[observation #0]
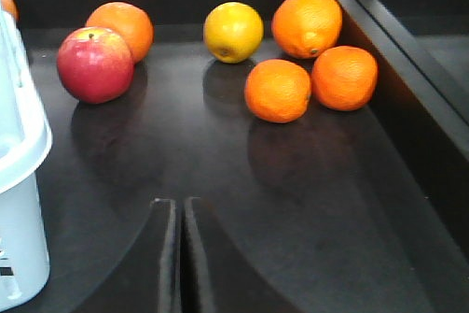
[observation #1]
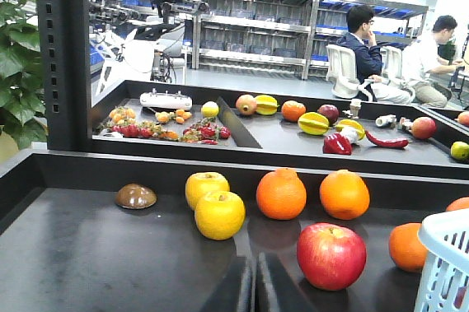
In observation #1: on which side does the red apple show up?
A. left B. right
B. right
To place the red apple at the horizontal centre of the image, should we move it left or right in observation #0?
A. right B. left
A. right
